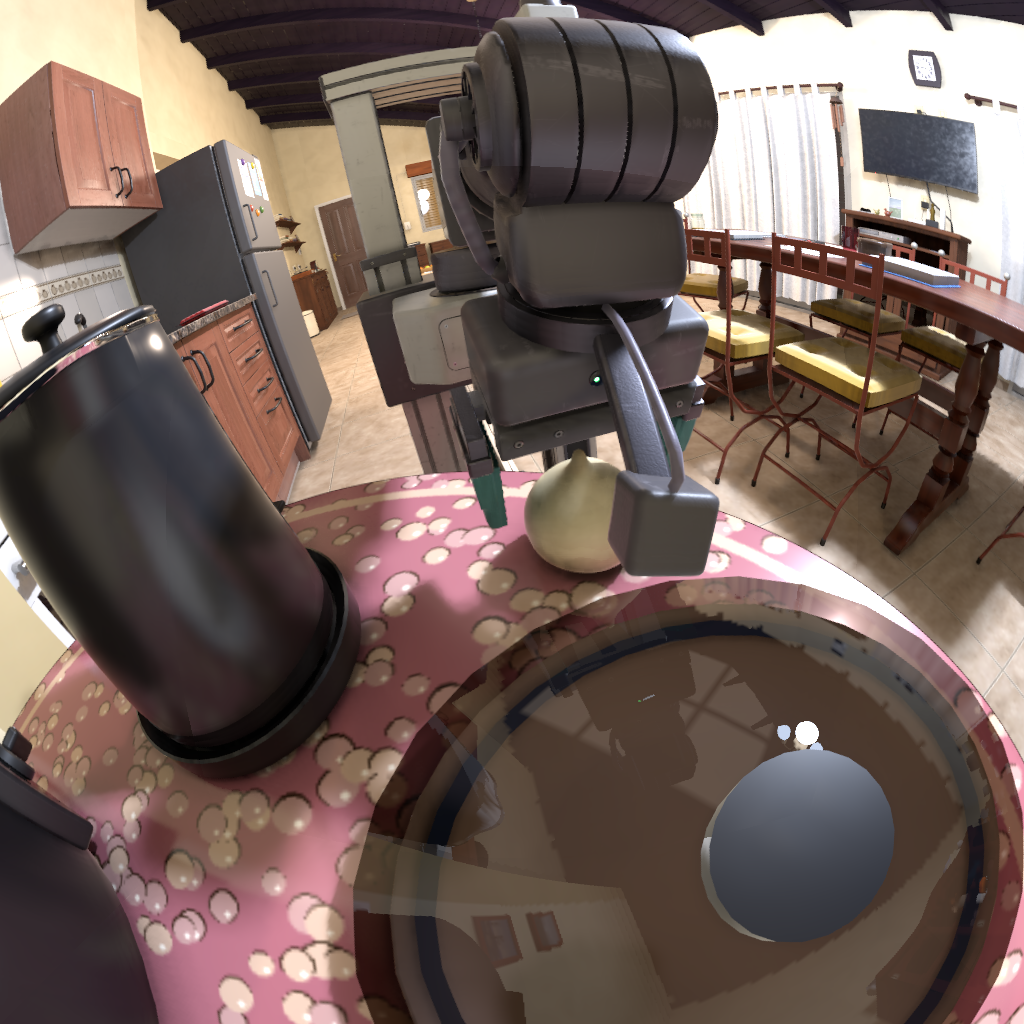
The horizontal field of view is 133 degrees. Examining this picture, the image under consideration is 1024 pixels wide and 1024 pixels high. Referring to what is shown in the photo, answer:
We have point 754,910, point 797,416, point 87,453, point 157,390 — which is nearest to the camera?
point 754,910

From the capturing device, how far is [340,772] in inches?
7.18

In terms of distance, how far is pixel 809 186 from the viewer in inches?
87.84

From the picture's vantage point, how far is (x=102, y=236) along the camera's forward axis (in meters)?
1.040

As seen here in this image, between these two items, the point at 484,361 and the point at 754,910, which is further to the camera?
the point at 484,361

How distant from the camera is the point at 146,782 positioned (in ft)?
0.560

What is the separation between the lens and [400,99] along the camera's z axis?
0.455 meters

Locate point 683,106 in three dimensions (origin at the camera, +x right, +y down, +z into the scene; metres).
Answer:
(0.045, -0.107, 0.075)

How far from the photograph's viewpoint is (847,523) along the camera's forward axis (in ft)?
3.729

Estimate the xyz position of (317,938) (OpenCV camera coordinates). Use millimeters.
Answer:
(-84, 184, 112)

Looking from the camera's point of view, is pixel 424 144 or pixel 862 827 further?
pixel 424 144

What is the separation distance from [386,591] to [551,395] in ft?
0.595

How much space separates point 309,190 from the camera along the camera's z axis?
5665 mm

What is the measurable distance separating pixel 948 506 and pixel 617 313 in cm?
177.6

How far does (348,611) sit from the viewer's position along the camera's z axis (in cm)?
24.4

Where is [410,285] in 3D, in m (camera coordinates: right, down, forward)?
(-0.144, -0.321, 0.557)

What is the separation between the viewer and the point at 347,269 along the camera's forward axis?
664.4 centimetres

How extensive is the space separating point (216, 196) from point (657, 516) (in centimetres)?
229.5

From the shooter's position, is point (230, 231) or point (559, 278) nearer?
point (559, 278)

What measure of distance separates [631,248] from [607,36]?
0.071 m

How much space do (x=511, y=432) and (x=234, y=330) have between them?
5.868ft

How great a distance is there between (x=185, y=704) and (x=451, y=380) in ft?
1.305

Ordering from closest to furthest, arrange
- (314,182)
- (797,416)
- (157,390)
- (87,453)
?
1. (87,453)
2. (157,390)
3. (797,416)
4. (314,182)
